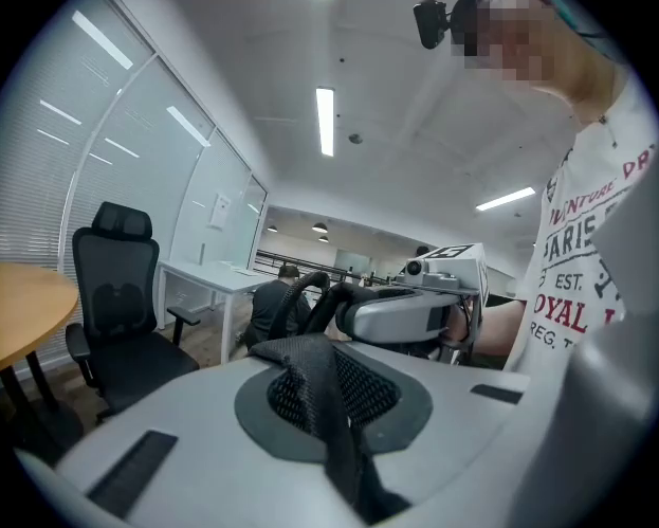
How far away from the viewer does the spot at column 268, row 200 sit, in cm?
331.0 cm
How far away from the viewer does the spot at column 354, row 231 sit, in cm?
382.7 cm
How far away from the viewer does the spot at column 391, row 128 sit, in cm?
211.0 cm
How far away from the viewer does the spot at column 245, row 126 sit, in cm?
173.2 cm
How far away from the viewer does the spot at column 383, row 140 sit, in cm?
241.0 cm
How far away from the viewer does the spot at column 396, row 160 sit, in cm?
281.5 cm
